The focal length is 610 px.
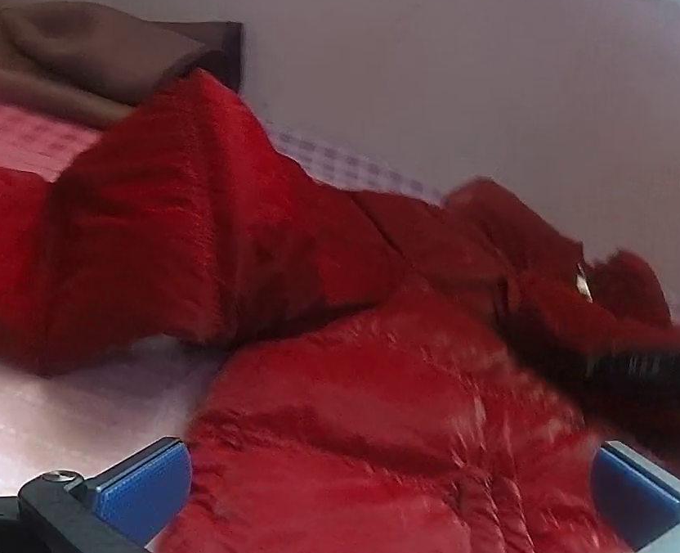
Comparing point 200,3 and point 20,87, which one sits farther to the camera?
point 200,3

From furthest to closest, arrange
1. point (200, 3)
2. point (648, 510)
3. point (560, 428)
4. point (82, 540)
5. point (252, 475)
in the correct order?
point (200, 3)
point (560, 428)
point (252, 475)
point (648, 510)
point (82, 540)

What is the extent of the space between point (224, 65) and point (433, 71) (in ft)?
0.768

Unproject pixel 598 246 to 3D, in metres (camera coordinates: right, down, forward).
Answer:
(0.318, -0.039, 0.709)

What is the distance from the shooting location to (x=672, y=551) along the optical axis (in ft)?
0.226

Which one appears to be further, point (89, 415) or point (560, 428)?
point (560, 428)

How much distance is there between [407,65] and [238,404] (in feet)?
1.705

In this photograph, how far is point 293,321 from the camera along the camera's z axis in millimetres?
304

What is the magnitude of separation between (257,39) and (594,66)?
38.5cm

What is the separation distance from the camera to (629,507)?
106 mm

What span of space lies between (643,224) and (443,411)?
54.3 centimetres

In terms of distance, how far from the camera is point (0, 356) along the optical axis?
9.33 inches

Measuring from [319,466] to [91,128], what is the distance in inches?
16.06

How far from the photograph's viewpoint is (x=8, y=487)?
185mm

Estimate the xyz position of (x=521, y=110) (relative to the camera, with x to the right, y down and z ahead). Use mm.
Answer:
(203, -191, 657)

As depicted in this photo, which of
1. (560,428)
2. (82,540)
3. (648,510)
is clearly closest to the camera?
(82,540)

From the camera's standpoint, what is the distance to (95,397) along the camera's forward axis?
0.794 feet

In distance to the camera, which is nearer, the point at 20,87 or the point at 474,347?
the point at 474,347

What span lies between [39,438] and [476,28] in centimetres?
59.6

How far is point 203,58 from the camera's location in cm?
61.1

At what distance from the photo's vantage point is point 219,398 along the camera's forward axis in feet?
0.776

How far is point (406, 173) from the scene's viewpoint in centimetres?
70.7

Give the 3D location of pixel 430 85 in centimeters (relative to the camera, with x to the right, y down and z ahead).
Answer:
(9.8, -21.5, 65.9)
